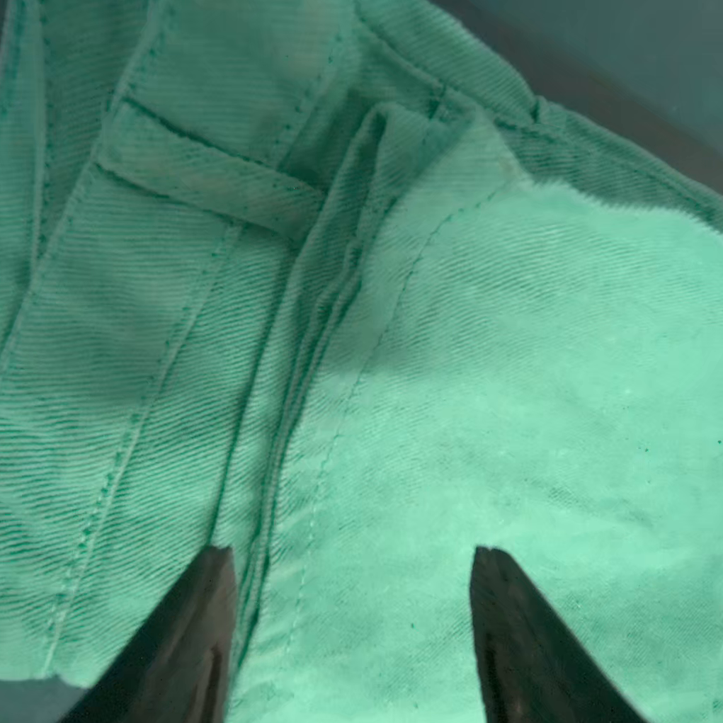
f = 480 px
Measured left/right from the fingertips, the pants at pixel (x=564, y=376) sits 6.5 centimetres right.
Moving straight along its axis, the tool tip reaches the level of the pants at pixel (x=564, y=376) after 6.3 centimetres.
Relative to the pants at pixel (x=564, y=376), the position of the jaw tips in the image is lower.
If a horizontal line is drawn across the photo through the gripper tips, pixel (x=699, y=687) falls below it.
